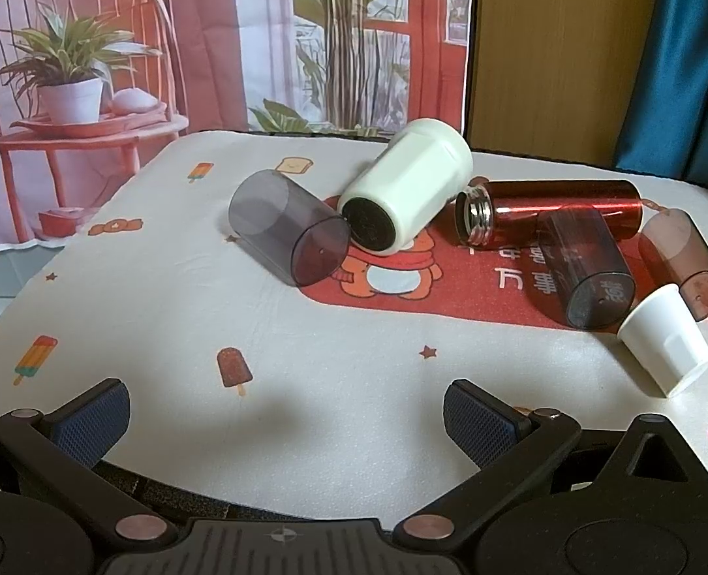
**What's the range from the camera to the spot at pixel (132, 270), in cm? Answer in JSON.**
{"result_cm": 42.0}

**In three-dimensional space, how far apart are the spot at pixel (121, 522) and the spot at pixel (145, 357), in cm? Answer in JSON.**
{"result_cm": 31.0}

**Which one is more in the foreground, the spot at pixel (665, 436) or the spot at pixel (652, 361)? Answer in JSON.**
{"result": "spot at pixel (665, 436)"}

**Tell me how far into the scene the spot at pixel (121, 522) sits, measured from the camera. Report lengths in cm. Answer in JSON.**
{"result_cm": 5.8}

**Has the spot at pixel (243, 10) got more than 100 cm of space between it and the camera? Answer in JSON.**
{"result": false}

